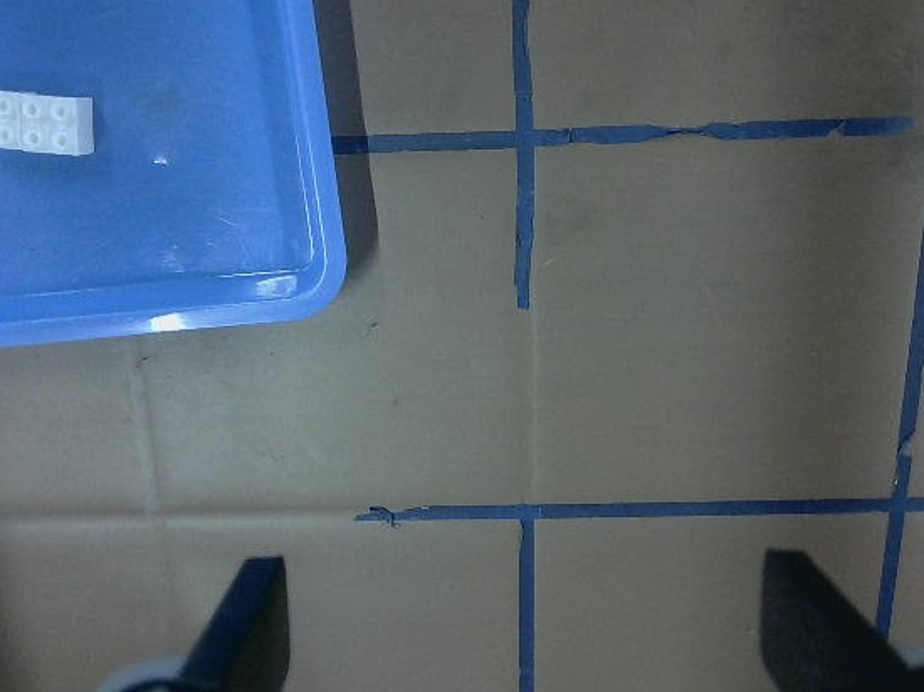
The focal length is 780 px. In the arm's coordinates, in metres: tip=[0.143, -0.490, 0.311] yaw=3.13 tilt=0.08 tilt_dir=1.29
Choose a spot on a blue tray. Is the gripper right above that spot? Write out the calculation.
Blue tray: pixel (158, 2)
Going straight down, the gripper lands at: (497, 292)
Error right in the picture ~ -0.185 m
Error up in the picture ~ 0.169 m
Picture right, in the arm's axes = (cos(yaw), sin(yaw)) = (cos(3.13), sin(3.13)) = (-1.000, 0.012)
Picture up, in the arm's axes = (-sin(yaw), cos(yaw)) = (-0.012, -1.000)
Move = error right * picture right + error up * picture up = -0.185 * (-1.000, 0.012) + 0.169 * (-0.012, -1.000) = (0.183, -0.171) m
Target = tip + move = (0.143, -0.490) + (0.183, -0.171) = (0.326, -0.661) m
Distance to move = sqrt(0.183**2 + (-0.171)**2) = 0.250 m
Lined up (within 0.02 m)? 0.250 >= 0.02, so no
